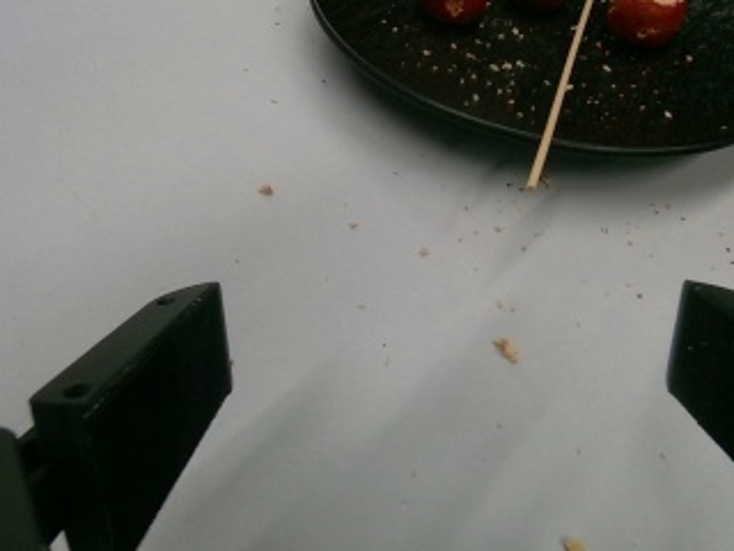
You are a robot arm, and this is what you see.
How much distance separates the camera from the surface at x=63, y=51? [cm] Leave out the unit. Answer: 20.7
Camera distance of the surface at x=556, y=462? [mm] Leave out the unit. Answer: 118
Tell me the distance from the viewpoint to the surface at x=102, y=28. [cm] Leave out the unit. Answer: 21.8
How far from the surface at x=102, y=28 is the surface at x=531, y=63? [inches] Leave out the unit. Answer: 7.2
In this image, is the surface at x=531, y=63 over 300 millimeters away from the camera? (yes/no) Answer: No
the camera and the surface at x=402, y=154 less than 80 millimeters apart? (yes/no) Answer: No
